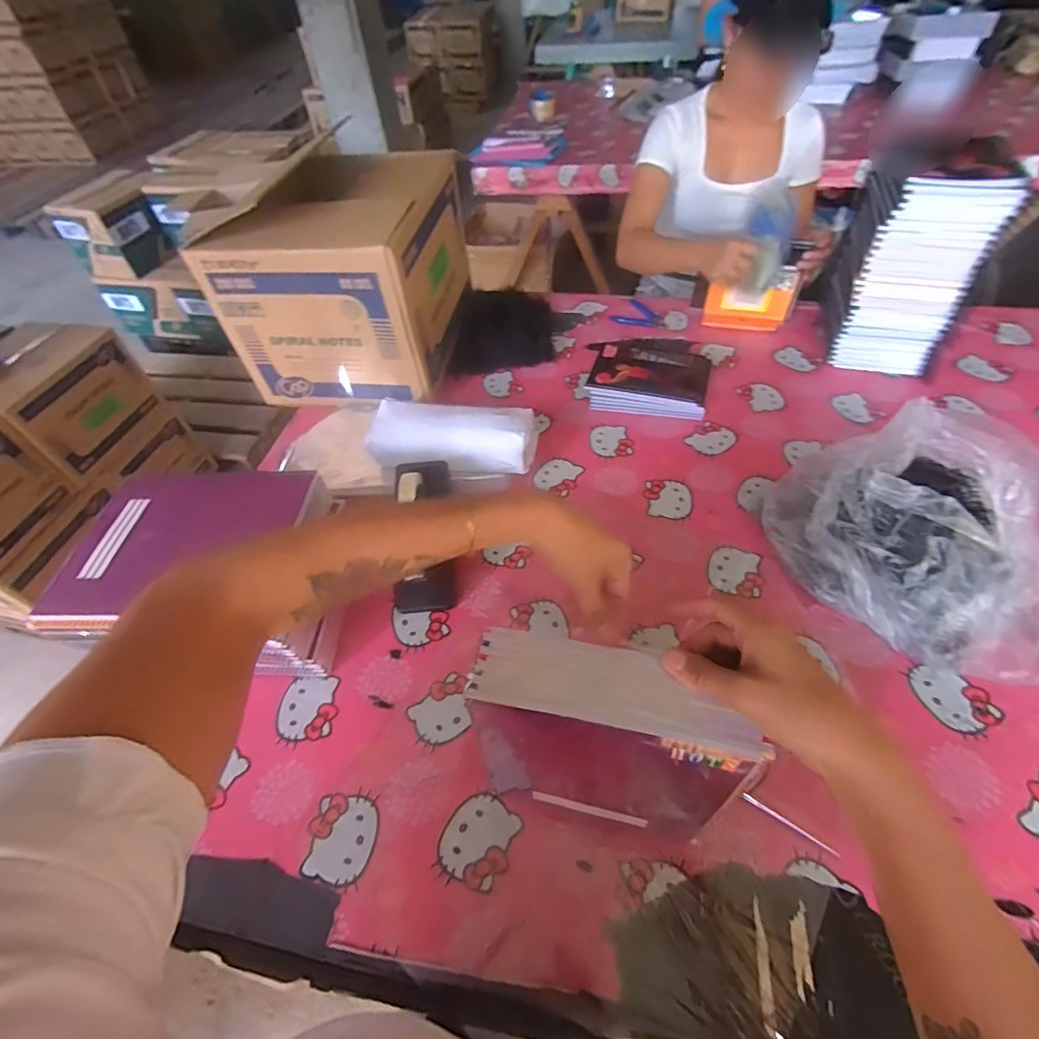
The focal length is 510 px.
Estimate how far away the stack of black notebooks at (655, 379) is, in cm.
93.9
